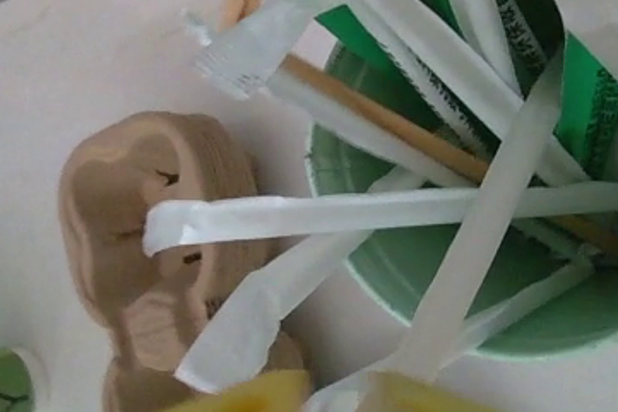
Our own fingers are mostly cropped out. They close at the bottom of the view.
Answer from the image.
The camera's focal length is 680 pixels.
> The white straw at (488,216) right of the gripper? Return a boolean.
true
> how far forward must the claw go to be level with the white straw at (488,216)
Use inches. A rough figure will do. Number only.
2
